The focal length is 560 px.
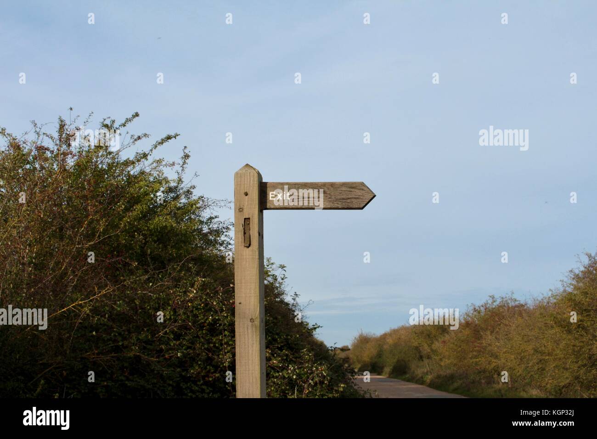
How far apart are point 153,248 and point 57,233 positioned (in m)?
2.57

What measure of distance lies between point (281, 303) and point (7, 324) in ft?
18.6

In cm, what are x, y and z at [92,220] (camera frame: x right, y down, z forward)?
(-385, 2, 1044)

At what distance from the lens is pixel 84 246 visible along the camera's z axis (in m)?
9.41

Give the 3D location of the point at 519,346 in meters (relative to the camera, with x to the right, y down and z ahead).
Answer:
(7.29, 4.21, 18.41)

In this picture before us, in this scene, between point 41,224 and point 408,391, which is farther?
point 408,391

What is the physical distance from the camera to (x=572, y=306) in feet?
49.6

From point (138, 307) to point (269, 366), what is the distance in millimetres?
2517

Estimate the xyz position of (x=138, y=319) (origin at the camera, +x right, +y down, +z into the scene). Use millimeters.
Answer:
(-2780, 1743, 9680)

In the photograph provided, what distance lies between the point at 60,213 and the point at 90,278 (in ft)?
3.96

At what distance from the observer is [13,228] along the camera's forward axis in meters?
8.98

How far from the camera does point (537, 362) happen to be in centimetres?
1717

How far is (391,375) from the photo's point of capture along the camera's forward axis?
3253cm

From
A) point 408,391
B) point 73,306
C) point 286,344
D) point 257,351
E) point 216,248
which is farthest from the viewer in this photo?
point 408,391

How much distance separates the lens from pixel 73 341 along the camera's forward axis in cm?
847

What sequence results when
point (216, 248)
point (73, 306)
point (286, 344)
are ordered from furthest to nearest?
1. point (216, 248)
2. point (286, 344)
3. point (73, 306)

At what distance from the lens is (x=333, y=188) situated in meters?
4.95

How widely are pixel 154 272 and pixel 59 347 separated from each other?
267 cm

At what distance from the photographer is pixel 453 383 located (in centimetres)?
2323

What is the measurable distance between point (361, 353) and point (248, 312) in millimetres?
34216

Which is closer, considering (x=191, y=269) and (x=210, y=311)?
(x=210, y=311)

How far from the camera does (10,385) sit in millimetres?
7543
